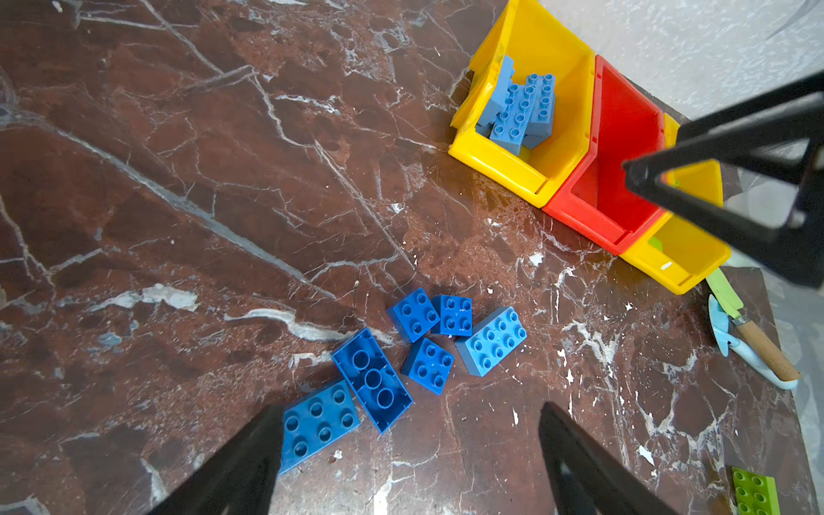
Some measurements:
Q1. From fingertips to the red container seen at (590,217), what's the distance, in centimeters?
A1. approx 31.8 cm

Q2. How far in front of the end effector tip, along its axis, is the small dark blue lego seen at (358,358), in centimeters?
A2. Approximately 10.1 cm.

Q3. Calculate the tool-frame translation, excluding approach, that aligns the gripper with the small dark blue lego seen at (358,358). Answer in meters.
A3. Shift 0.037 m left and 0.074 m down.

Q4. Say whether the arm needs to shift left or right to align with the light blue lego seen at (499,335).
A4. Should be right.

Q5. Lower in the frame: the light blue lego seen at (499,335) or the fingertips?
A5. The fingertips are lower in the frame.

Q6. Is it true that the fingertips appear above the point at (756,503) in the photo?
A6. Yes.

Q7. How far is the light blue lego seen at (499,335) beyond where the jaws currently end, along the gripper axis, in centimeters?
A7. 14.5 cm from the fingertips.

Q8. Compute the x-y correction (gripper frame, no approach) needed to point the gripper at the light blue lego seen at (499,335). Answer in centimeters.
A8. Move 8.4 cm right and 9.2 cm down.

